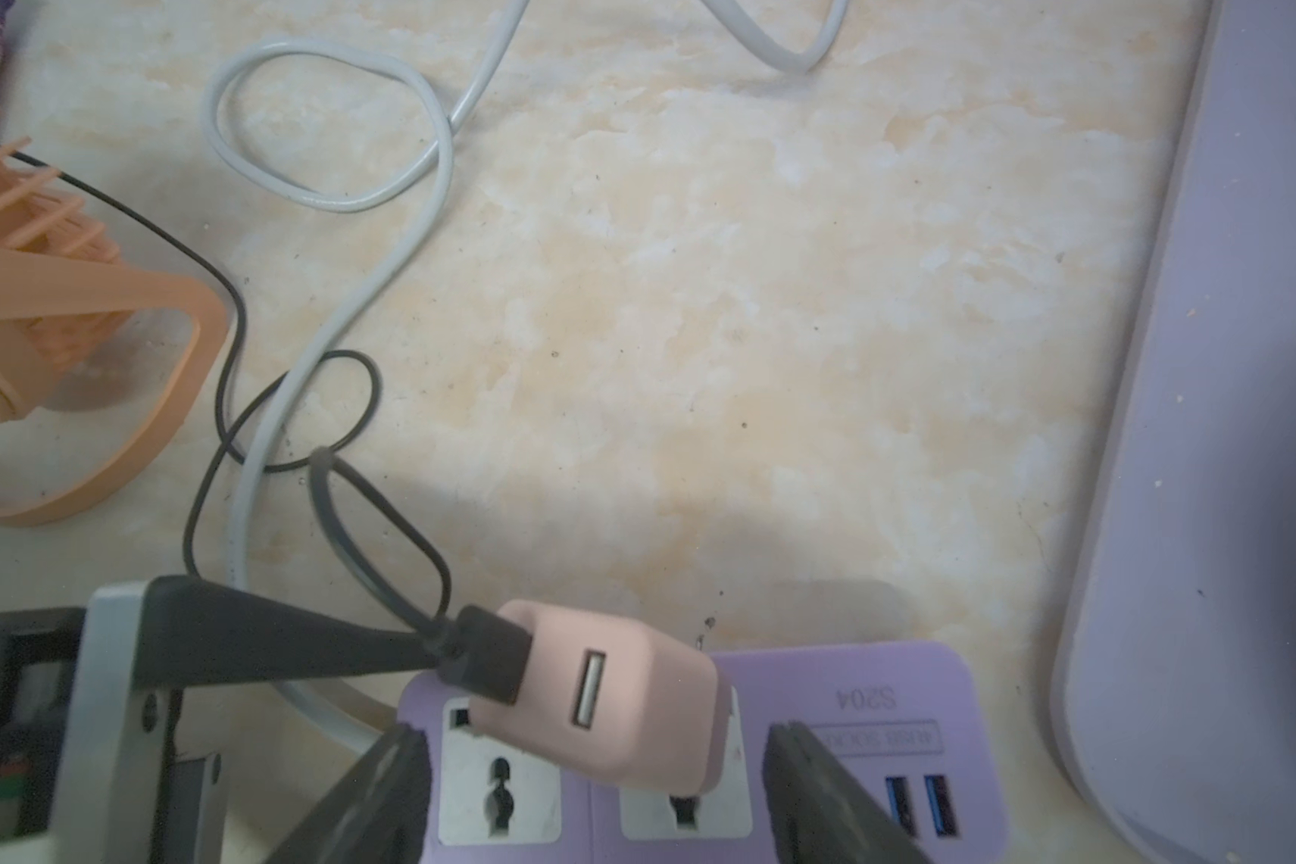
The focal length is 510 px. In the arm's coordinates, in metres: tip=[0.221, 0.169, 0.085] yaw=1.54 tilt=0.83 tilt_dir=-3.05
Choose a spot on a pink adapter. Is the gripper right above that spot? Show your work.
Pink adapter: pixel (626, 703)
Going straight down, the gripper lands at: (600, 722)
Error right in the image ≈ 0.005 m
Error up in the image ≈ 0.004 m
Image right, in the arm's axes = (cos(yaw), sin(yaw)) = (cos(1.54), sin(1.54)) = (0.031, 1.000)
Image up, in the arm's axes = (-sin(yaw), cos(yaw)) = (-1.000, 0.031)
Move = error right × image right + error up × image up = 0.005 × (0.031, 1.000) + 0.004 × (-1.000, 0.031) = (-0.004, 0.005) m
New position = tip + move = (0.221, 0.169) + (-0.004, 0.005) = (0.217, 0.174) m
Distance to move = √((-0.004)² + 0.005²) = 0.006 m
Lined up (within 0.02 m)? 0.006 < 0.02, so yes
